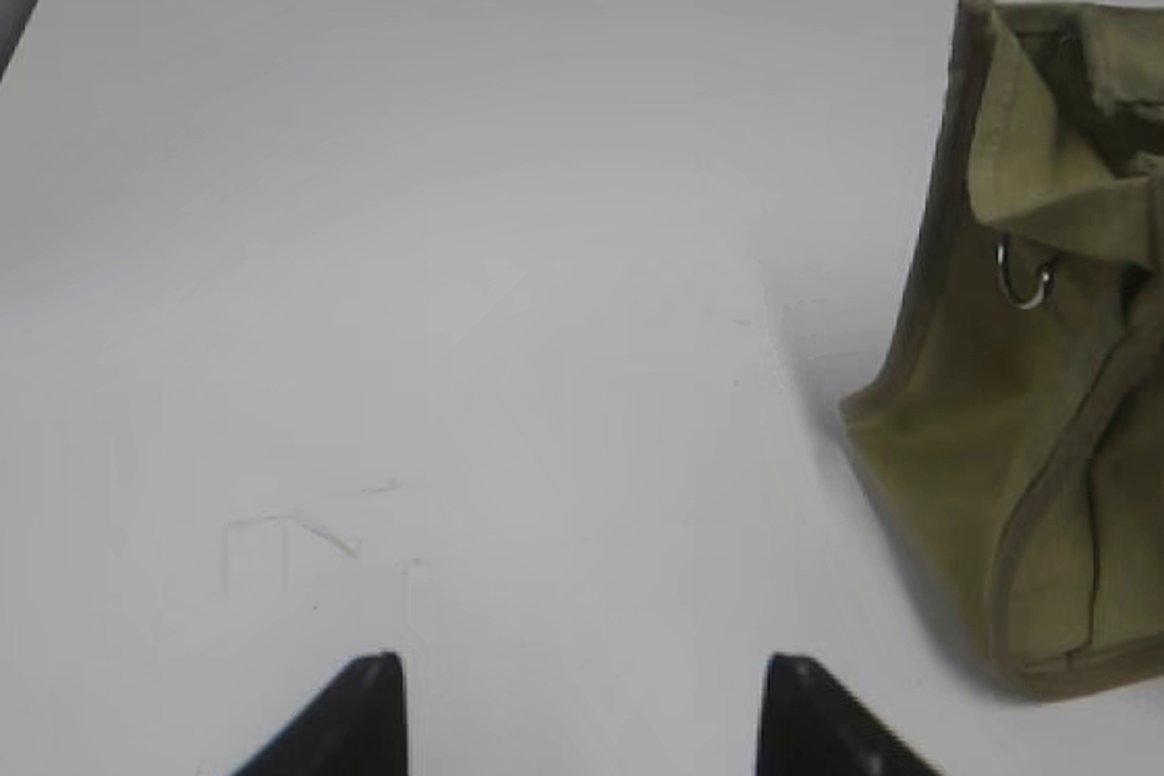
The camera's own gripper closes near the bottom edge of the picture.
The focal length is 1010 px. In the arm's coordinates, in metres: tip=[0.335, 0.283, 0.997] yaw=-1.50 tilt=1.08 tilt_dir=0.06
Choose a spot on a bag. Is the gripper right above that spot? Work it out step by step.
Bag: pixel (1038, 430)
Where the gripper would land: below the picture
Gap right in the picture ≈ 0.142 m
Gap up in the picture ≈ 0.156 m
Picture right, in the arm's axes = (cos(yaw), sin(yaw)) = (cos(-1.50), sin(-1.50)) = (0.071, -0.997)
Picture up, in the arm's axes = (-sin(yaw), cos(yaw)) = (0.997, 0.071)
Move = gap right × picture right + gap up × picture up = 0.142 × (0.071, -0.997) + 0.156 × (0.997, 0.071) = (0.166, -0.130) m
Goal = tip + move = (0.335, 0.283) + (0.166, -0.130) = (0.501, 0.153) m
Distance to move = √(0.166² + (-0.130)²) = 0.211 m
Lined up (within 0.02 m)? 0.211 ≥ 0.02, so no
